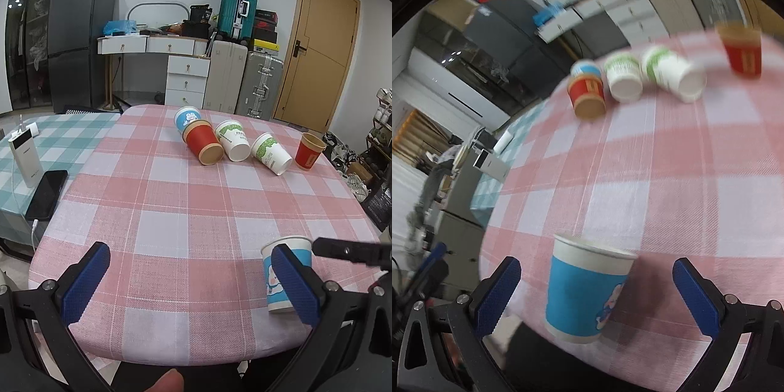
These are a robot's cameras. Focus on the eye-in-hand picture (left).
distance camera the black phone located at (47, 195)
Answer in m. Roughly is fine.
0.37
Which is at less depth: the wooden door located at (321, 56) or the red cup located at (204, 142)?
red cup
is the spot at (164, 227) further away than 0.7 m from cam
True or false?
false
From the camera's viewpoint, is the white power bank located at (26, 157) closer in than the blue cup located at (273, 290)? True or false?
false
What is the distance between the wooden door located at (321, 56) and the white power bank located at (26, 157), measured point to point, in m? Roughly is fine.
2.83
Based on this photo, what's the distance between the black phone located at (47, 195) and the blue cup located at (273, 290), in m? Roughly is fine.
0.50
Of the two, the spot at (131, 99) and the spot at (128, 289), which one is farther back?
spot at (131, 99)
